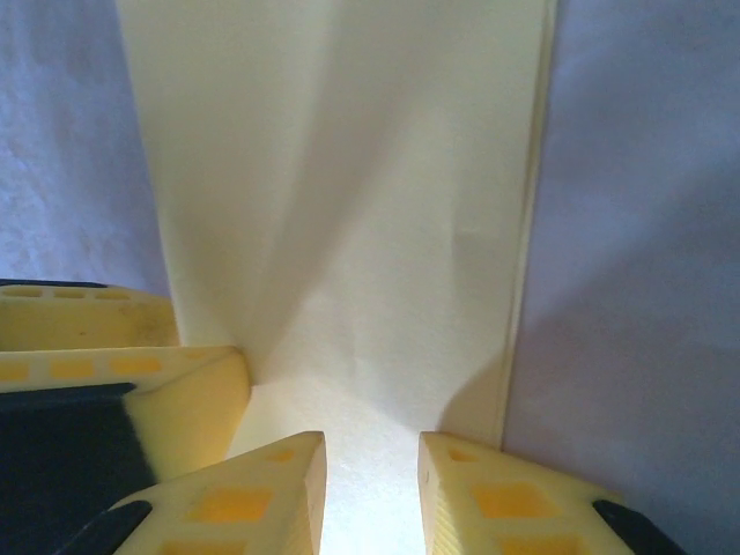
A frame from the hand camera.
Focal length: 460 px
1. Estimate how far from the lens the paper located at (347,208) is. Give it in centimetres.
9.0 centimetres.
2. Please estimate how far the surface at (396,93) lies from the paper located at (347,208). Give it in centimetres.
2.4 centimetres.
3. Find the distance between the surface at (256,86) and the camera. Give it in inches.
3.8 inches.
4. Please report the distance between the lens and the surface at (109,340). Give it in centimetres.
13.9 centimetres.
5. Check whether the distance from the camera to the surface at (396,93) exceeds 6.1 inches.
No.
